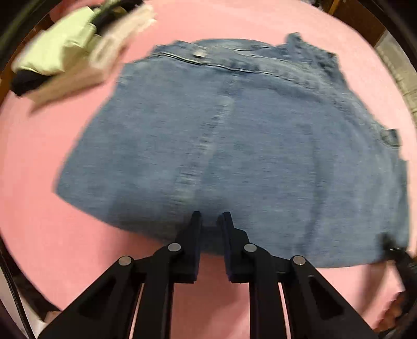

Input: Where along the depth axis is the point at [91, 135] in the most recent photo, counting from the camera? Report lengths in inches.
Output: Approximately 5.8 in.
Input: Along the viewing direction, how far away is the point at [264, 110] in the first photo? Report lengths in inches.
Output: That's 5.9 in.
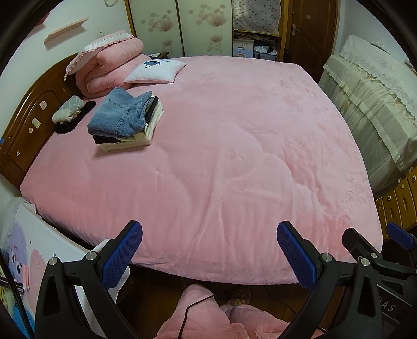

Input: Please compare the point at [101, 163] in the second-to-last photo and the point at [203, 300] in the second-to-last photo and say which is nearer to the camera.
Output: the point at [203, 300] in the second-to-last photo
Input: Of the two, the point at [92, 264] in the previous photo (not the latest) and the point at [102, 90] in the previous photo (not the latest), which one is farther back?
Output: The point at [102, 90] in the previous photo (not the latest) is more distant.
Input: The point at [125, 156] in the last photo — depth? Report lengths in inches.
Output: It's about 22.2 in away.
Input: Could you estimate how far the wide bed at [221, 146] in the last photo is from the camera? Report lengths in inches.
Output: 21.7 in or so.
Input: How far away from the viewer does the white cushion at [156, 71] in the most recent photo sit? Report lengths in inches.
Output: The camera is 35.1 in from the white cushion at [156, 71] in the most recent photo.
